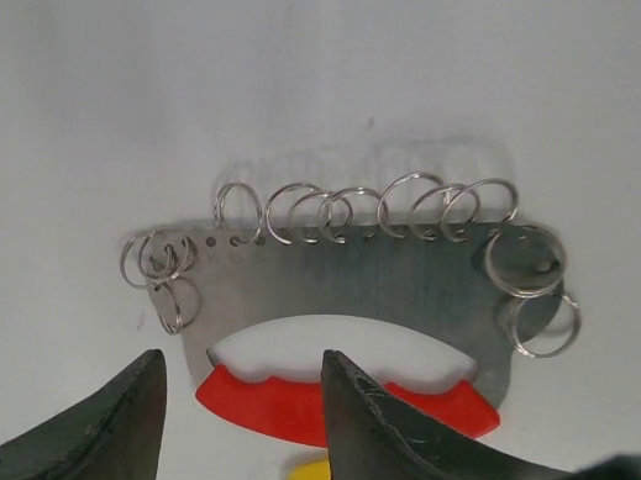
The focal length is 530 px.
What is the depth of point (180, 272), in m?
0.212
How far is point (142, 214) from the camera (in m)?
0.211
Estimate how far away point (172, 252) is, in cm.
21.0
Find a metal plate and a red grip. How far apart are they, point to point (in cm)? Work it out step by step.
Metal plate: at (410, 283), depth ≈ 18.3 cm
Red grip: at (273, 406), depth ≈ 21.4 cm
Difference in the image plane ≈ 6.7 cm
Depth difference = 21.4 - 18.3 = 3.1 cm
Straight-line distance = √(difference in the image plane² + depth difference²) = √(6.7² + 3.1²) = 7.4 cm
